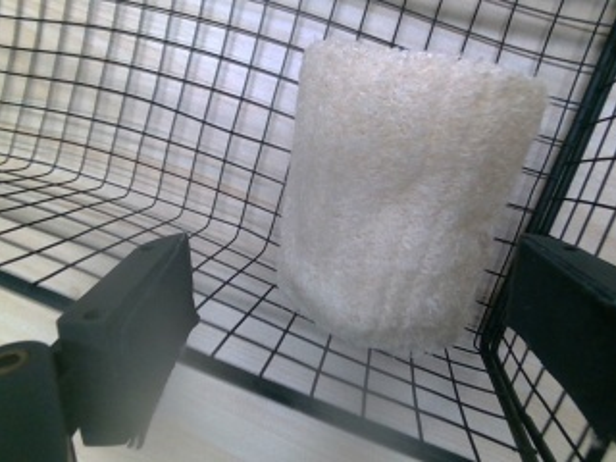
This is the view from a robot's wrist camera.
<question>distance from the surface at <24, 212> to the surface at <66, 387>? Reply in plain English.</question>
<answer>Straight line: 0.175 meters.</answer>
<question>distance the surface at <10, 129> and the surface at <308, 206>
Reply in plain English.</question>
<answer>They're about 0.171 meters apart.</answer>
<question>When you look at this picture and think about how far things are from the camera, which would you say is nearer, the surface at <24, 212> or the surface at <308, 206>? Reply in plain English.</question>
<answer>The nearer one is the surface at <308, 206>.</answer>
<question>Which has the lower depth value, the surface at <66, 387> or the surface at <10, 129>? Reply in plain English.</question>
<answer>The surface at <66, 387> is in front.</answer>
